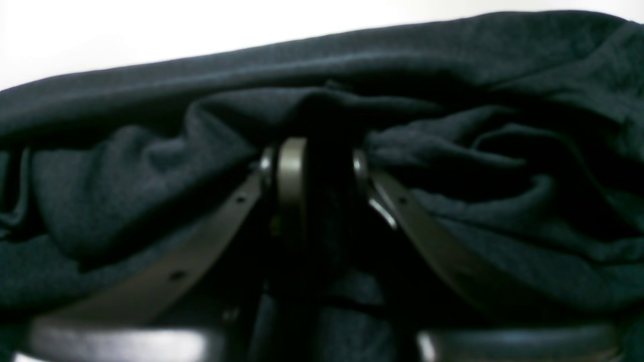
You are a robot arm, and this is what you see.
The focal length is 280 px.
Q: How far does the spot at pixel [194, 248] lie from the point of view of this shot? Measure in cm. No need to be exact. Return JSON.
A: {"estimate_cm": 6}
